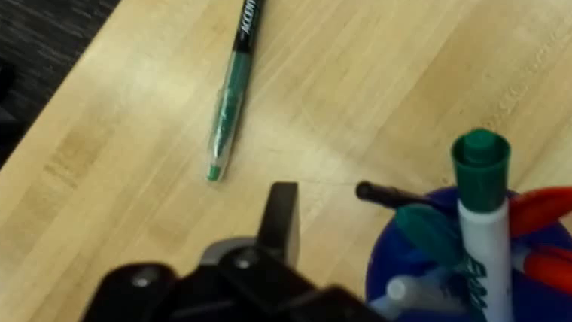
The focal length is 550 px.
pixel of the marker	x=488, y=250
